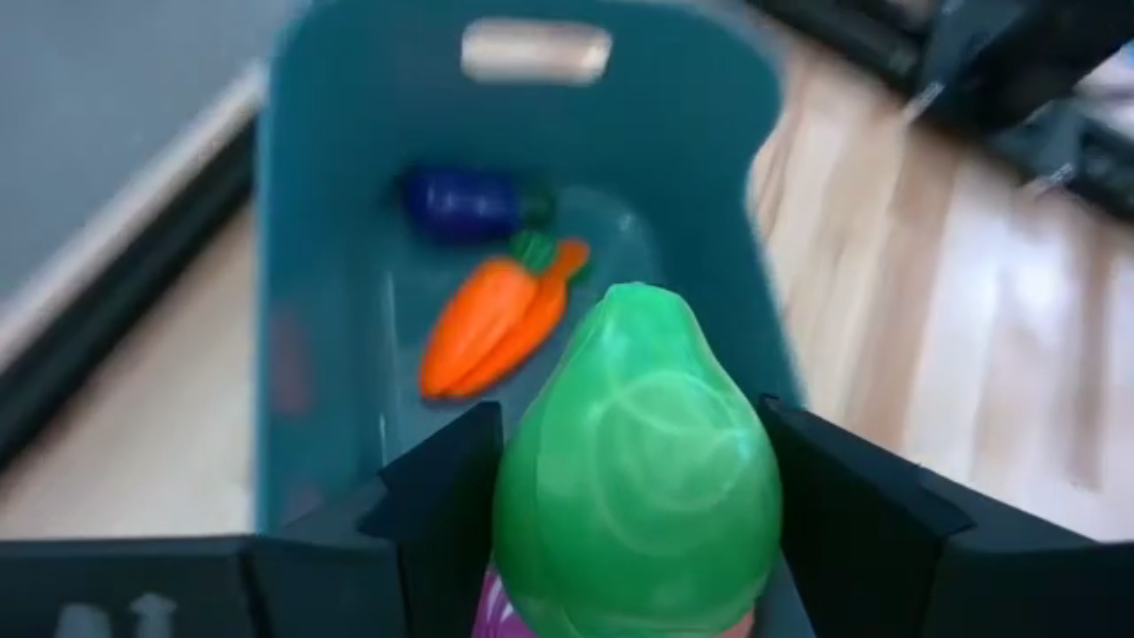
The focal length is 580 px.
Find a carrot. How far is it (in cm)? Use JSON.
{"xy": [528, 334], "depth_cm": 25.5}
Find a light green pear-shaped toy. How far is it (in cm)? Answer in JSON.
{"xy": [635, 520], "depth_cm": 7.2}
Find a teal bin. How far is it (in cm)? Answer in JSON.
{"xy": [640, 135], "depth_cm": 27.3}
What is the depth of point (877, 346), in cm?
33.5
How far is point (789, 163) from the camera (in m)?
0.368
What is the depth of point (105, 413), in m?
0.233
